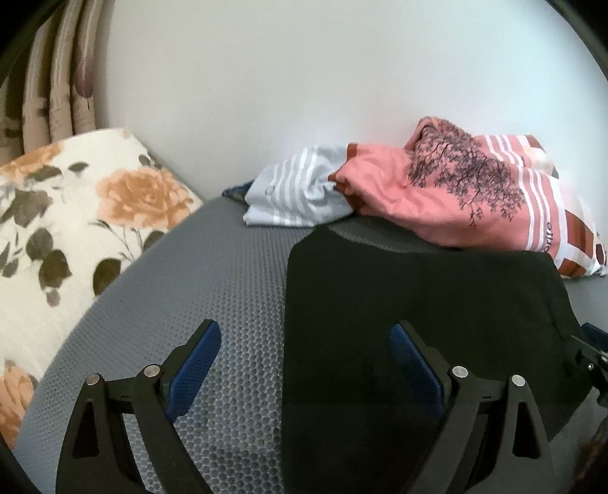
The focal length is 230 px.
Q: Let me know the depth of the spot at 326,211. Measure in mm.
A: approximately 303 mm
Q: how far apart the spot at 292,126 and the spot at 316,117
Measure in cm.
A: approximately 4.9 cm
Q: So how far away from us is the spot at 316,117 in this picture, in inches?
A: approximately 14.3 in
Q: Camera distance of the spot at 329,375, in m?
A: approximately 0.122 m
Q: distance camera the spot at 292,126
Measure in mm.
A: approximately 381 mm
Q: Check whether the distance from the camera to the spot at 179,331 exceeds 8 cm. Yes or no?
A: yes
